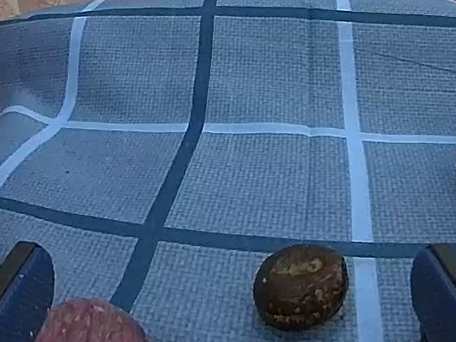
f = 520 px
Which horizontal direction should the dark brown fruit at x=299, y=285 be moved so that it is in the centre of the image, not off to one side?

left

For grasp planning: is the width of the dark brown fruit at x=299, y=285 less than 58 mm?

yes

